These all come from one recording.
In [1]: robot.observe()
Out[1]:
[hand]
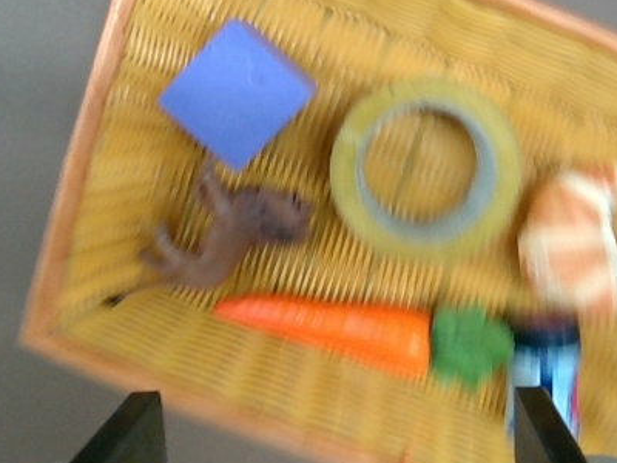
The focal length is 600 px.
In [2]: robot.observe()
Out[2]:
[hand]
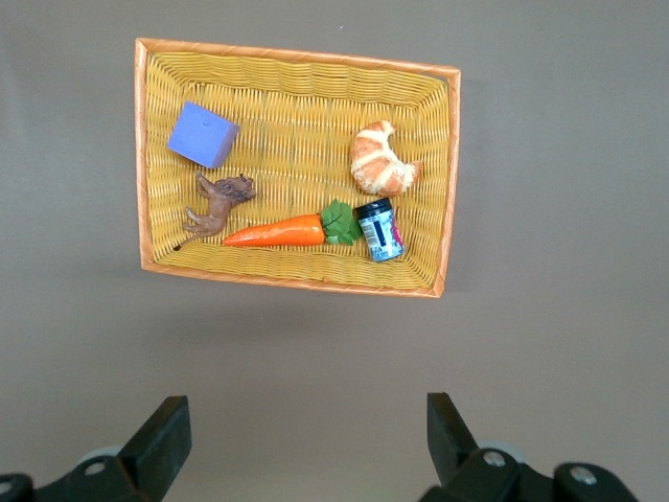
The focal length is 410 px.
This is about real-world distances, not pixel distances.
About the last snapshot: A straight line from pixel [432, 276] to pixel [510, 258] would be 0.132 m long.
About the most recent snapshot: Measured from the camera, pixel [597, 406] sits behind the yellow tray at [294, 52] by 0.132 m.
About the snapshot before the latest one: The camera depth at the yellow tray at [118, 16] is 0.315 m.
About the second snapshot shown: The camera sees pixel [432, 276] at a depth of 0.532 m.
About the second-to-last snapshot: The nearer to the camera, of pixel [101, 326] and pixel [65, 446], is pixel [101, 326].
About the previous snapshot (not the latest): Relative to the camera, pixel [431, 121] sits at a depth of 0.377 m.
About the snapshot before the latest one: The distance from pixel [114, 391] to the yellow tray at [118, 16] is 0.255 m.
